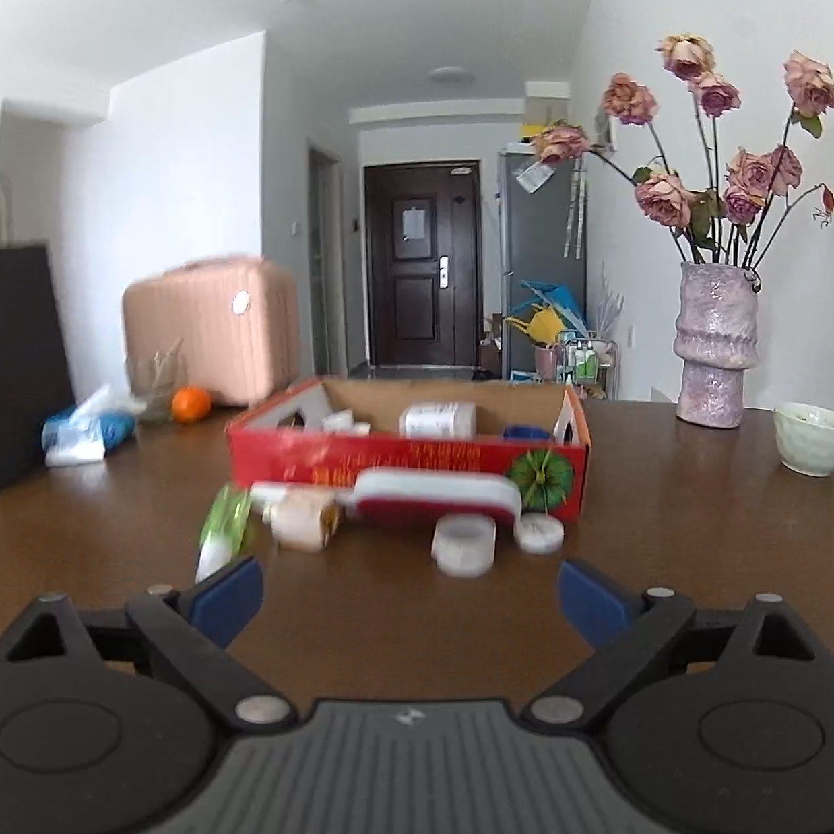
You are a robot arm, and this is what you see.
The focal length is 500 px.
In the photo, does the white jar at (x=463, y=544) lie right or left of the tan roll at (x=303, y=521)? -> Right.
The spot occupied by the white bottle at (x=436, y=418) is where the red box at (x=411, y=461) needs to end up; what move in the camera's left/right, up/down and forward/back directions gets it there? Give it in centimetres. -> Right: 2.7 cm; up: 4.2 cm; forward: 14.9 cm.
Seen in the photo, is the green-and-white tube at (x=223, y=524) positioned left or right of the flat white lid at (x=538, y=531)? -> Left.
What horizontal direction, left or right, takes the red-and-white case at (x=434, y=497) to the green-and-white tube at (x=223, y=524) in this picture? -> Left.
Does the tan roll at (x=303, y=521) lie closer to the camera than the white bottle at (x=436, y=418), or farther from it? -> Closer.
